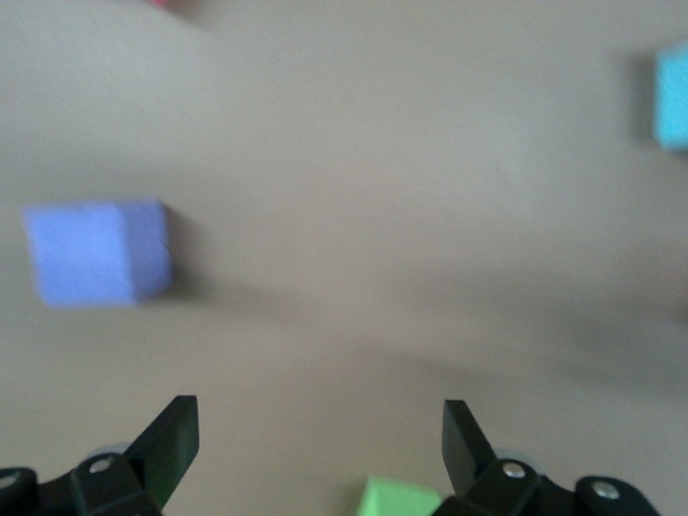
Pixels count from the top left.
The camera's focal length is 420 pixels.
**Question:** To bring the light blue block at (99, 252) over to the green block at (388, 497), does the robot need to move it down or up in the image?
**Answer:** down

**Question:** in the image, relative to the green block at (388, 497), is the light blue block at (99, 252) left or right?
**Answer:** left

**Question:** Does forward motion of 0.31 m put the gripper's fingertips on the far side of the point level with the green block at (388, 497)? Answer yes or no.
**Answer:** yes

